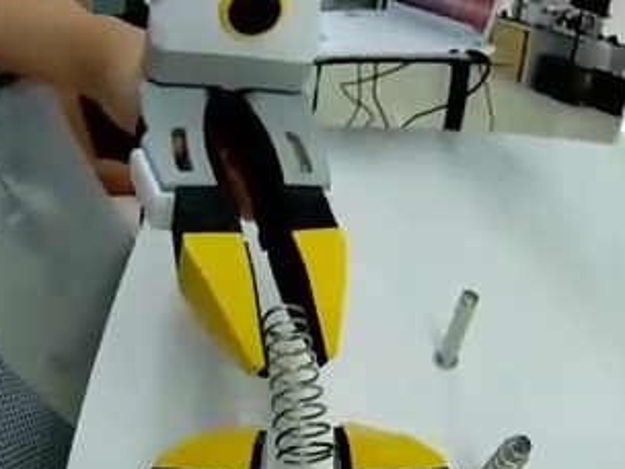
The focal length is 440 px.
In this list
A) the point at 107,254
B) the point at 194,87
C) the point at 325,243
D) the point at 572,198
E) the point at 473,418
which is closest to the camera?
the point at 325,243

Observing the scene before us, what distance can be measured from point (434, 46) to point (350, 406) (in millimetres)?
427

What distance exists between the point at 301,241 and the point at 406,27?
0.54m

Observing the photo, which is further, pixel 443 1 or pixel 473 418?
pixel 443 1

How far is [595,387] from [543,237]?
199 millimetres

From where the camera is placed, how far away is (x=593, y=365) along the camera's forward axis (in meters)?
0.27

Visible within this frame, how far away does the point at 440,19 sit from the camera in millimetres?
563

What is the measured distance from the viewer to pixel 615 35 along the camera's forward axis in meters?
4.09

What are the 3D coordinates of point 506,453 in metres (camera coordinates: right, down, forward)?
(0.090, 0.098, 0.167)

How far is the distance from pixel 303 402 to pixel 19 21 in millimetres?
299

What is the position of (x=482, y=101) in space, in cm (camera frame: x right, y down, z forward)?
(151.9, -117.6, 357.2)

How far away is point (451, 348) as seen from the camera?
0.872 ft

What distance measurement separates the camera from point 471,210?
17.79 inches

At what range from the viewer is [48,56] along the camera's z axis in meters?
0.24

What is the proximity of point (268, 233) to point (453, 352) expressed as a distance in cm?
16.1

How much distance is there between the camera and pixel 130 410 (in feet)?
0.74

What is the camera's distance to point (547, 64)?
156.47 inches

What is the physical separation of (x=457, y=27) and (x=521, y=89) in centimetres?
438.4

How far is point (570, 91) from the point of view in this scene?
3.95 m

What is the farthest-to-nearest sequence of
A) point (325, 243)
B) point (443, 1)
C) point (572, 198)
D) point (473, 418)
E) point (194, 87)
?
point (443, 1) > point (572, 198) > point (473, 418) > point (194, 87) > point (325, 243)

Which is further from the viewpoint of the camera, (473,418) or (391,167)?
(391,167)

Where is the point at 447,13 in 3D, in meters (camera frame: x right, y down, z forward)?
(0.197, -0.316, 0.551)

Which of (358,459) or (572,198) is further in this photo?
(572,198)
